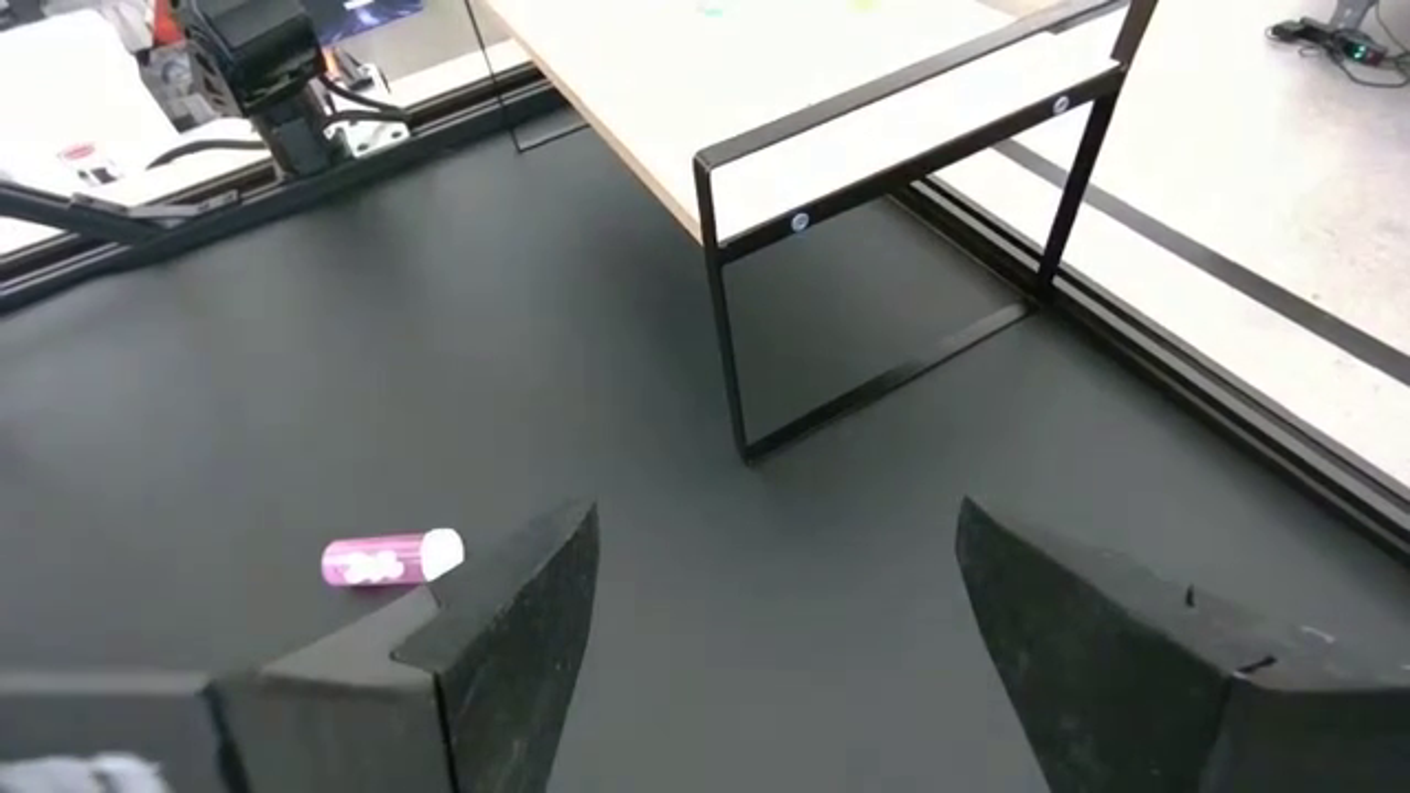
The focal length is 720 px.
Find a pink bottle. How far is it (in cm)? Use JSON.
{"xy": [393, 560], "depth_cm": 34.1}
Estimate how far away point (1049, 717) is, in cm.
8.2
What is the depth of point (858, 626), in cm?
31.1
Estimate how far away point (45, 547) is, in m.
0.401
